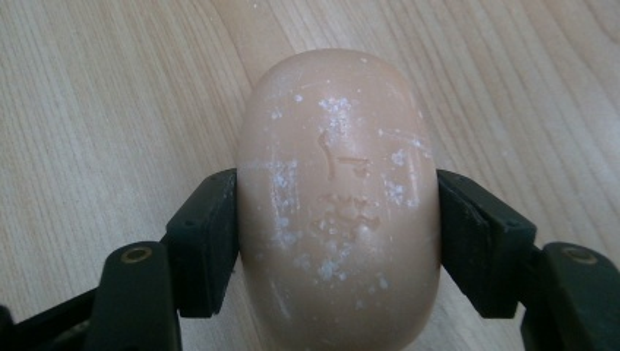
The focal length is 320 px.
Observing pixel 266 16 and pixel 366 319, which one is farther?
pixel 266 16

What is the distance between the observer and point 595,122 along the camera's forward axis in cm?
11.9

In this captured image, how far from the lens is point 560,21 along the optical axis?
126 millimetres

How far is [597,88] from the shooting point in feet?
0.399

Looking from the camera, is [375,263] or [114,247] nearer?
[375,263]

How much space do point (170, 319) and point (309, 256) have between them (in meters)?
0.032

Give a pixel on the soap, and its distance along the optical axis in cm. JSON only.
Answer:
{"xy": [339, 198], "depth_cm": 7.4}

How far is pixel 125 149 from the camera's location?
0.378ft

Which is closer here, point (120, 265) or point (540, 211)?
point (120, 265)

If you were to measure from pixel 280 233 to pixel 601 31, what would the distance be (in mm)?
151

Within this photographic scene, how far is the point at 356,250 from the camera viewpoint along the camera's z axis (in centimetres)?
7.2

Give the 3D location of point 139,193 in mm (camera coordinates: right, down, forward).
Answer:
(-60, 7, 113)

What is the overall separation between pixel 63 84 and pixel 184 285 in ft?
0.336

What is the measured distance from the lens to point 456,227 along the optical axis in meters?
0.080

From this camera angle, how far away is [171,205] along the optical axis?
11.2 cm

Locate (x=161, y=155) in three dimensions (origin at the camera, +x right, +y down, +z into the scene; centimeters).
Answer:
(-5.4, -0.7, 11.5)

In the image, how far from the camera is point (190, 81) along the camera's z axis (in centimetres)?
12.0

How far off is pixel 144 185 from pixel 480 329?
12.6 cm
